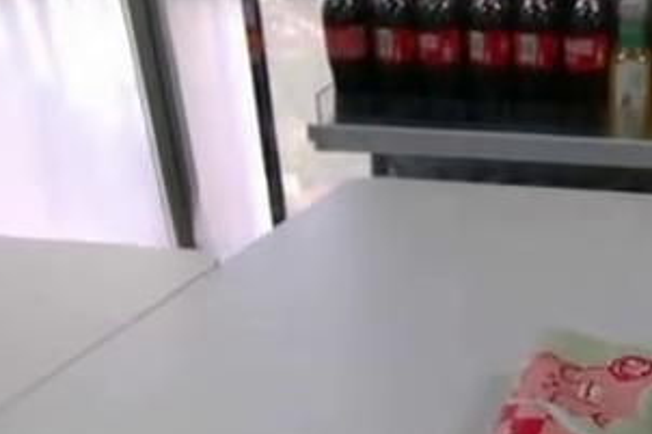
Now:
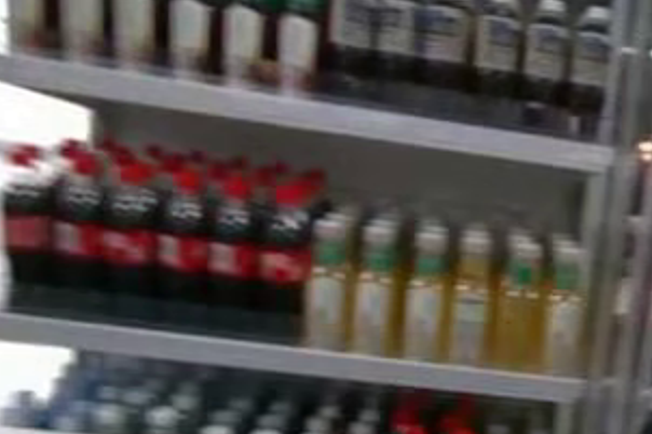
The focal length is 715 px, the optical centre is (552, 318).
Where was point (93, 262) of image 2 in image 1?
[409, 66]
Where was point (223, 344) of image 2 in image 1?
[535, 138]
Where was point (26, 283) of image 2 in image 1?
[352, 94]
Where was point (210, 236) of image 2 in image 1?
[515, 27]
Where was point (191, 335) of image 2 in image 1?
[504, 132]
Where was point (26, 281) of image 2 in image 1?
[352, 91]
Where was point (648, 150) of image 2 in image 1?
out of view
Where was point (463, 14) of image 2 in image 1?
out of view
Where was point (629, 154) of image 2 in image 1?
out of view
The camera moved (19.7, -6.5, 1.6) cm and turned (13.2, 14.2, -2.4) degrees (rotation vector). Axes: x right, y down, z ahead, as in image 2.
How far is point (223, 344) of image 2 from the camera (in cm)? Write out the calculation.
In image 1: (535, 138)
Lens distortion: small
Without the rotation = (535, 138) rotated by (-13.2, -14.2, 2.4) degrees = (360, 300)
Disparity in x = 360 − 223 = 137 px
Pixels from centre = 360 − 552 = -192 px
Depth = (focal length × move right − pixels from centre × move ahead) ÷ disparity = (715 × 19.7 − (-192) × 1.6) ÷ 137 = (14085.5 − (-307.2)) ÷ 137 = 14392.7 ÷ 137 = 105.1 cm
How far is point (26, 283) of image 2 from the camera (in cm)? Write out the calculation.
In image 1: (352, 94)
Lens distortion: too large to triangulate
Depth by eye ≈ 102.3 cm
